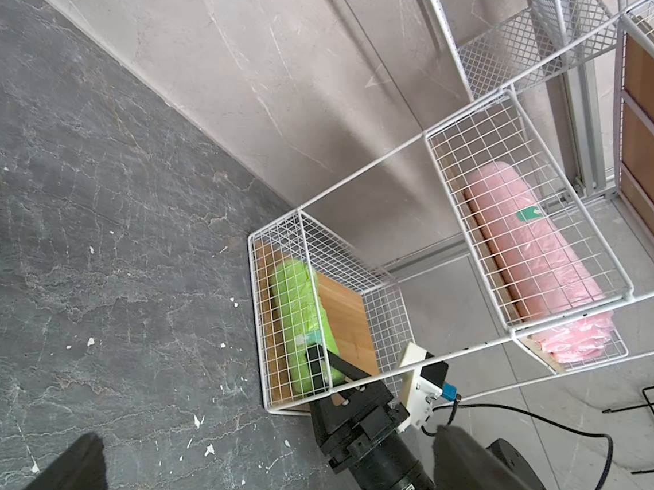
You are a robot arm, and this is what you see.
Q: Say the robot moves its gripper 4 in forward in the direction it's pointing. Would the fingertips end up short of where they'd be level with the outermost pink roll @ <543, 271>? Answer yes or no.
A: yes
Q: What's the sideways direction that gets the gripper in line with the outermost pink roll @ <543, 271>?
A: right
